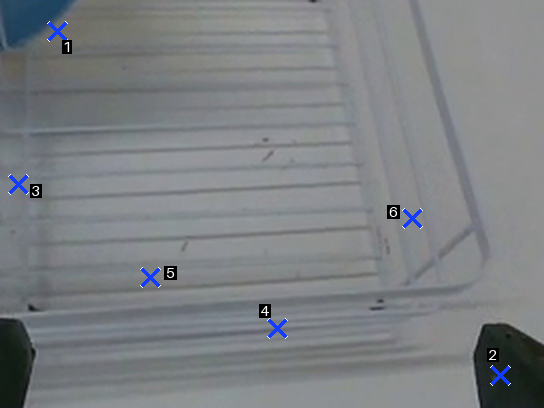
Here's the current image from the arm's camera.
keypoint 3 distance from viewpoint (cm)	45.5
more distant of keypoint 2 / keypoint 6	keypoint 6
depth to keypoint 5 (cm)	43.8
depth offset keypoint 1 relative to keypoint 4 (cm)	8.1
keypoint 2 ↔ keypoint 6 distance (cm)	35.1
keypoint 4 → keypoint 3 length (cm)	17.0
